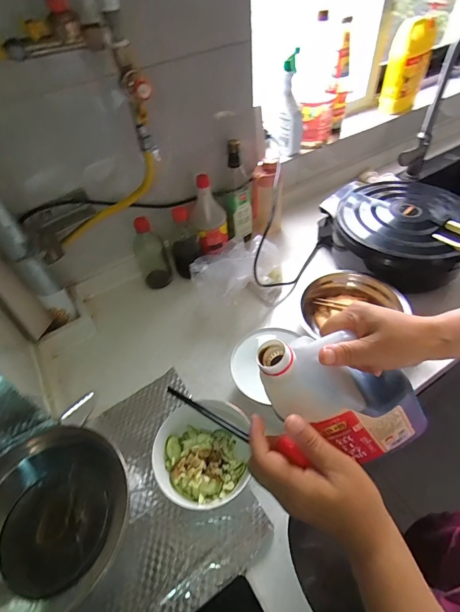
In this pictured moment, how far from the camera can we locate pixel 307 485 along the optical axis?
0.272 m

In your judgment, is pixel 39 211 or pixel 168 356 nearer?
pixel 39 211

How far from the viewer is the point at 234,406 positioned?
53.0 cm

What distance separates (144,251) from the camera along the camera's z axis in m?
0.766

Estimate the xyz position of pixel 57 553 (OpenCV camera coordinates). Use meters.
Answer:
(-0.250, 0.360, 0.482)

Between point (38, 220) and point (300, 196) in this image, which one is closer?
point (38, 220)

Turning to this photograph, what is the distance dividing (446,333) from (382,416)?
120 millimetres

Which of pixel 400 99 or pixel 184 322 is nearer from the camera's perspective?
pixel 184 322

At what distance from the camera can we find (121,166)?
99.7cm

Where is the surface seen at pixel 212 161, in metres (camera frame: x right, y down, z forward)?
(-0.044, -0.360, 0.826)

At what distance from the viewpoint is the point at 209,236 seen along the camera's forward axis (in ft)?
2.631

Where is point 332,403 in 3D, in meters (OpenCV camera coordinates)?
(0.102, 0.097, 0.334)

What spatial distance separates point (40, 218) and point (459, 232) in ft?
2.820

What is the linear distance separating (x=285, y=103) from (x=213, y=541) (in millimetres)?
958

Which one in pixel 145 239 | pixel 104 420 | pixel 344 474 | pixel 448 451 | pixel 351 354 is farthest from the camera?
pixel 448 451

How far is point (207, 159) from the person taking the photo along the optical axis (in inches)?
32.37

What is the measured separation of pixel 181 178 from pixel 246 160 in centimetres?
17.8

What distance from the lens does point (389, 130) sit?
1007 mm

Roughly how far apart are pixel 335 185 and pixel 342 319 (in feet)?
2.896

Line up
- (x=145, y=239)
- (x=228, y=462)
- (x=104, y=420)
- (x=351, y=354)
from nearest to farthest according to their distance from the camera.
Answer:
(x=351, y=354) → (x=228, y=462) → (x=104, y=420) → (x=145, y=239)

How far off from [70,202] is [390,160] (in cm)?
97.6

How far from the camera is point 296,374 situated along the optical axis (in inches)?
12.94

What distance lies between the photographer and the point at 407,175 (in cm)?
106.7
